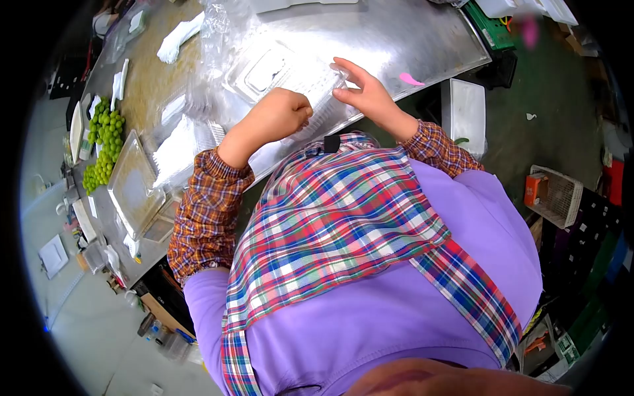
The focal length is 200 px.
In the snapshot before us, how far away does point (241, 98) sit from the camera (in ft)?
1.355

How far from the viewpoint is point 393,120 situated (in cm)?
29.2

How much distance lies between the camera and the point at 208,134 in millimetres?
379

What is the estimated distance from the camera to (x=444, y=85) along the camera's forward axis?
2.697 feet

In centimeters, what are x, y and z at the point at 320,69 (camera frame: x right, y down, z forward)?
(-1.5, -25.2, 33.1)

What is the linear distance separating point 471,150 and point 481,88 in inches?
14.51

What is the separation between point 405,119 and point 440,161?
0.299 feet

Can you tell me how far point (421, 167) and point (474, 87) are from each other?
40.16 inches

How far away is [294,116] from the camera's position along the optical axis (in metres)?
0.258

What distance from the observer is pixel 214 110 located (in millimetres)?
428

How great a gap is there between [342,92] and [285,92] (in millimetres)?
96

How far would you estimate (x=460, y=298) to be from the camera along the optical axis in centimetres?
11.9

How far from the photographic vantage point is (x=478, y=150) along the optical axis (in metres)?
0.848

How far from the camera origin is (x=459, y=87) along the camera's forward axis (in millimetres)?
771

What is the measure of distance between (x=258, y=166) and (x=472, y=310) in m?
0.499

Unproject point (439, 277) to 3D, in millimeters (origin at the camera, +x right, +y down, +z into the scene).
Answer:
(88, 61, 135)

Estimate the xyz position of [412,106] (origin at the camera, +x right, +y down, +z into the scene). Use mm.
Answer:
(506, -565, 1051)
